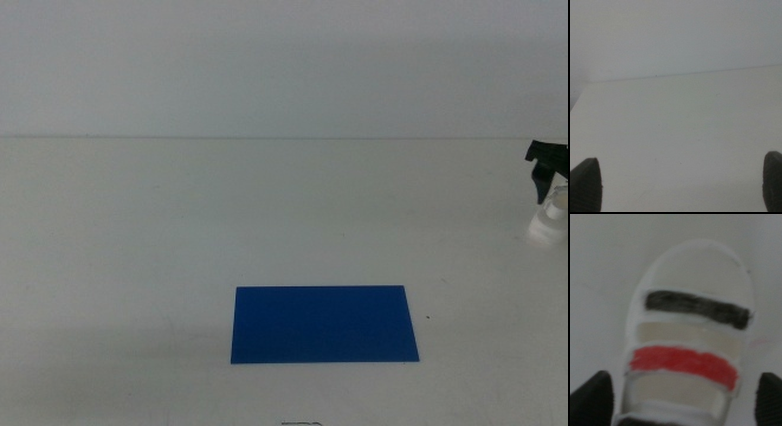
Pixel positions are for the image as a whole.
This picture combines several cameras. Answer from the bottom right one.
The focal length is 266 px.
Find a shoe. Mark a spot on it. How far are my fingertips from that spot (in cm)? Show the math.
Where the fingertips would meet: at (685, 390), depth ≈ 11.9 cm
Shoe: at (688, 332), depth ≈ 11.2 cm
Forward = object depth - fingertip depth = 11.2 - 11.9 = -0.7 cm
Right of the fingertips ≈ 0.1 cm
Down from the fingertips ≈ -2.6 cm
Total distance = √(forward² + right² + down²) = √((-0.7)² + 0.1² + (-2.6)²) = 2.7 cm
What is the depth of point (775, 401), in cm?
10.0
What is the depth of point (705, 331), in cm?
11.3
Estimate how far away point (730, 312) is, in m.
0.12
